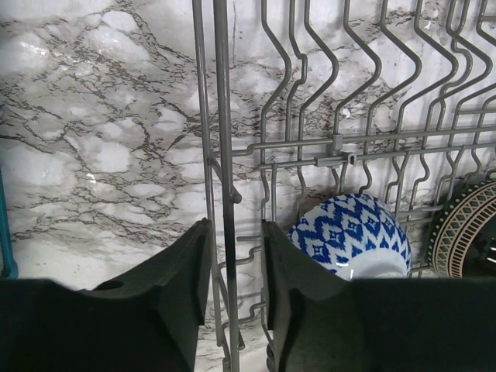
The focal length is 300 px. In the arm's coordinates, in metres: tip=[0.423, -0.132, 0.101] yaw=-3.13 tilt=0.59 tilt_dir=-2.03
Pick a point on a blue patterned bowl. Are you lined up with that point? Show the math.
Blue patterned bowl: at (350, 232)
Going straight down, the gripper lands at: (208, 178)
Offset right in the picture ~ 0.091 m
Offset up in the picture ~ -0.033 m
Picture right, in the arm's axes = (cos(yaw), sin(yaw)) = (cos(-3.13), sin(-3.13)) = (-1.000, -0.012)
Picture up, in the arm's axes = (-sin(yaw), cos(yaw)) = (0.012, -1.000)
Move = offset right * picture right + offset up * picture up = 0.091 * (-1.000, -0.012) + (-0.033) * (0.012, -1.000) = (-0.091, 0.032) m
New position = tip + move = (0.423, -0.132) + (-0.091, 0.032) = (0.332, -0.100) m
Length of the move = sqrt((-0.091)**2 + 0.032**2) = 0.096 m
Lined up (within 0.02 m)? 0.096 >= 0.02, so no
